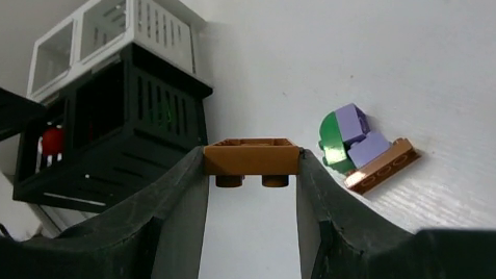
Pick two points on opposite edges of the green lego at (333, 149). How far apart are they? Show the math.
Real size ≈ 4.9 cm
Edges: (323, 121), (342, 173)
Apparent size = √((342 − 323)² + (173 − 121)²) = 55 px
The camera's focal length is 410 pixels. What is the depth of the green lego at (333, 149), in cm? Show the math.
Distance = focal length × real size ÷ apparent size = 410 × 4.9 ÷ 55 = 36.5 cm
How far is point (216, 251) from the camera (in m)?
0.427
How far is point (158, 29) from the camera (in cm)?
46.7
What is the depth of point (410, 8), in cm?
40.0
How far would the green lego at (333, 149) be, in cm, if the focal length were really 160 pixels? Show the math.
Distance = focal length × real size ÷ apparent size = 160 × 4.9 ÷ 55 = 14.3 cm
